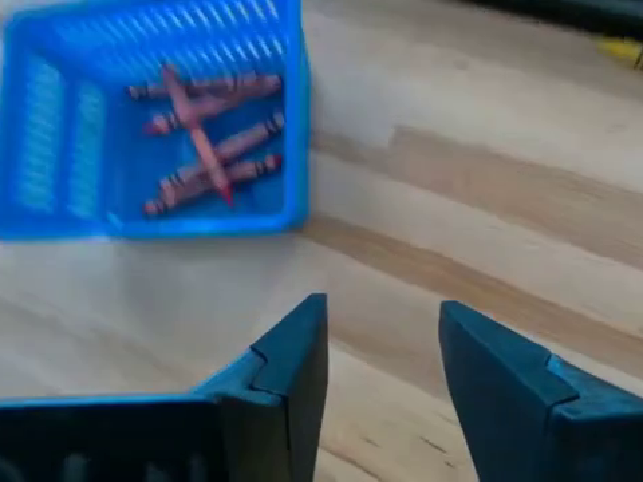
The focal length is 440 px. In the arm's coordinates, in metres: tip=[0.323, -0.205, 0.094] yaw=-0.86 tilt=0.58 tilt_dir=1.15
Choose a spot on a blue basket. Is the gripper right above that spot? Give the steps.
Blue basket: at (79, 166)
Spot straight below the gripper: (433, 314)
Error right in the image: about -0.187 m
Error up in the image: about 0.079 m
Image right, in the arm's axes = (cos(yaw), sin(yaw)) = (cos(-0.86), sin(-0.86)) = (0.652, -0.758)
Image up, in the arm's axes = (-sin(yaw), cos(yaw)) = (0.758, 0.652)
Move = error right * image right + error up * image up = -0.187 * (0.652, -0.758) + 0.079 * (0.758, 0.652) = (-0.062, 0.193) m
Goal = tip + move = (0.323, -0.205) + (-0.062, 0.193) = (0.261, -0.012) m
Distance to move = sqrt((-0.062)^2 + 0.193^2) = 0.203 m
Lined up (within 0.02 m)? 0.203 >= 0.02, so no
